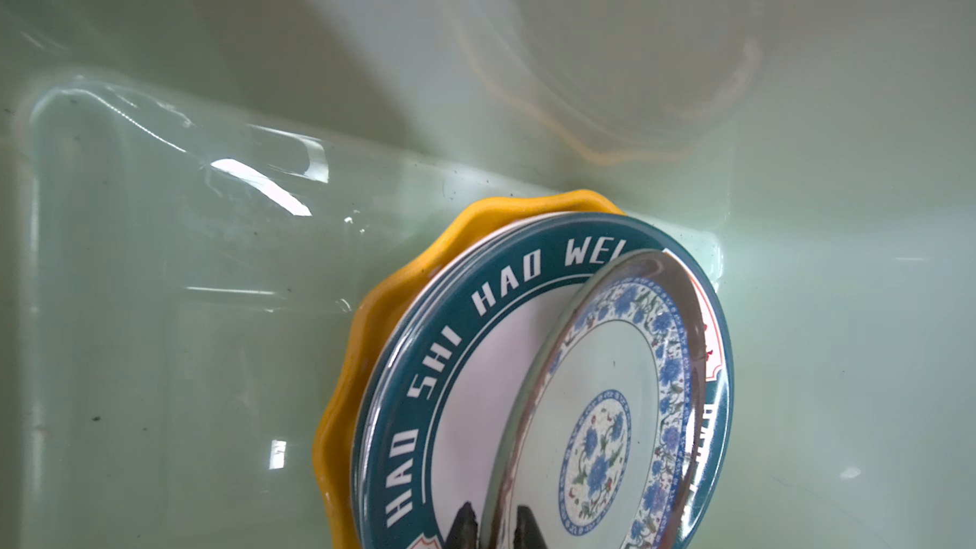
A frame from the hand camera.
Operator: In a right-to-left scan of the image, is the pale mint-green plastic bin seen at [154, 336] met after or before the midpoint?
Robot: after
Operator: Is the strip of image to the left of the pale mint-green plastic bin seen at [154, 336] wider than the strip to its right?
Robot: no
